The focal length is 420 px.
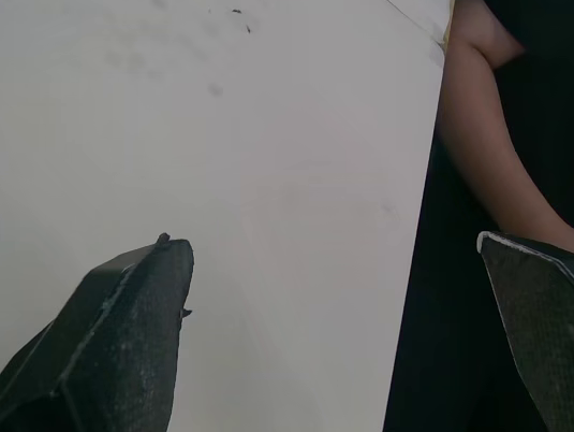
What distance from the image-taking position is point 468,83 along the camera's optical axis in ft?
1.48

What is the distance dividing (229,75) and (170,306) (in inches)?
5.35

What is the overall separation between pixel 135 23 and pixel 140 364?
0.517 feet

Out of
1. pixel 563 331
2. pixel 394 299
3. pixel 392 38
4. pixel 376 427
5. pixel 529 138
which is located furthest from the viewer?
pixel 529 138

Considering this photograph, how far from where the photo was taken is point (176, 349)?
88 millimetres

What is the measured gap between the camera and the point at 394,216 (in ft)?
0.69

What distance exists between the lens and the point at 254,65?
0.20 m

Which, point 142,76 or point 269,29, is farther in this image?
point 269,29

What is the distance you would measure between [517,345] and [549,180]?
1.384ft

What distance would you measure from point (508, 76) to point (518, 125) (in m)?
0.06

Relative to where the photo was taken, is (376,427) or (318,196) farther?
(318,196)

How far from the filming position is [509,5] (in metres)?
0.44

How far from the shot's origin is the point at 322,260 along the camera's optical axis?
0.581 ft

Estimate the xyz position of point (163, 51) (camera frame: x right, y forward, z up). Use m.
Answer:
(-0.053, 0.181, 0.070)

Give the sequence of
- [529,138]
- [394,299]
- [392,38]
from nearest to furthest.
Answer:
[394,299] < [392,38] < [529,138]

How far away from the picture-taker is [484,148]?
0.43m

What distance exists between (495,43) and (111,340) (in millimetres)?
519

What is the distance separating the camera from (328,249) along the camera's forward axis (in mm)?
181

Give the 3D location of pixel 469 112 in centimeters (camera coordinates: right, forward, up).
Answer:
(19.7, 44.3, 11.2)

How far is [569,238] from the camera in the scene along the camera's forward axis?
407 mm

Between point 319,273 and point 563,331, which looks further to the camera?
point 319,273

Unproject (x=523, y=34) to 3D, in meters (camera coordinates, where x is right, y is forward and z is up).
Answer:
(0.257, 0.439, 0.197)

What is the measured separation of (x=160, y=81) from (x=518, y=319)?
0.15 metres
